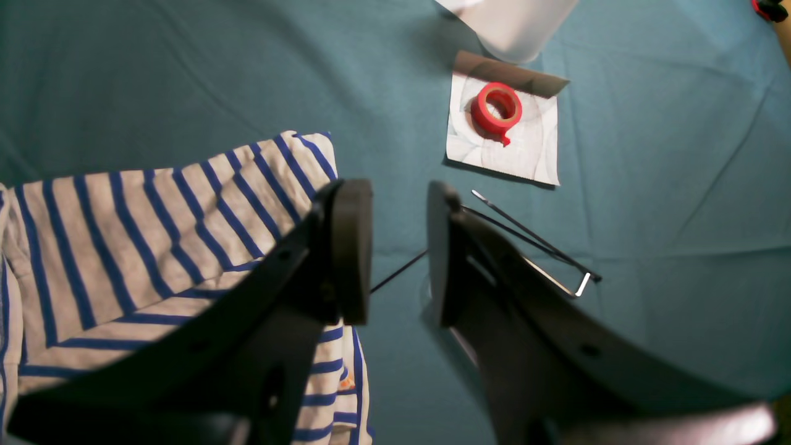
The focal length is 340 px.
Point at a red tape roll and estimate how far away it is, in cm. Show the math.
Position in the image: (498, 93)
Opposite edges: (479, 93), (515, 123)
Size in pixels = √((515 − 479)² + (123 − 93)²) = 47 px
Physical size ≈ 4.5 cm
Depth = focal length × physical size / size in pixels = 340 × 4.5 / 47 = 32.6 cm
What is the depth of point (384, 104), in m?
0.306
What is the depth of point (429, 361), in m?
0.263
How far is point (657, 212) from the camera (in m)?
0.366
